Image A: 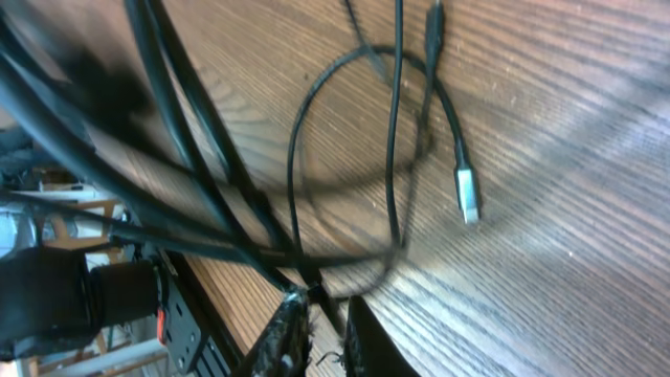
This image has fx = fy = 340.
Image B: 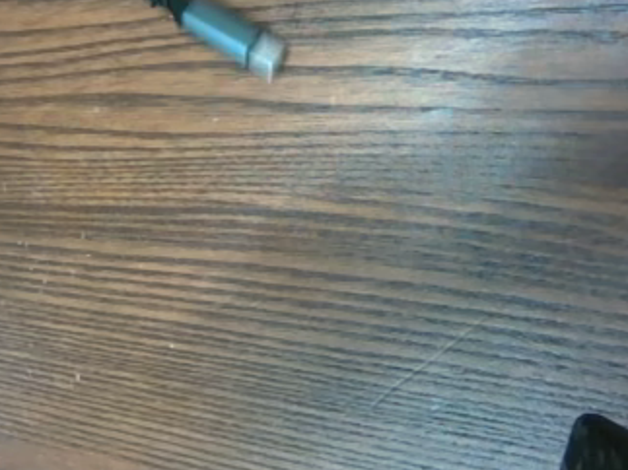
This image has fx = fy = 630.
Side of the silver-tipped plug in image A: right.
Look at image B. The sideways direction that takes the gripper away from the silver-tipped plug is right.
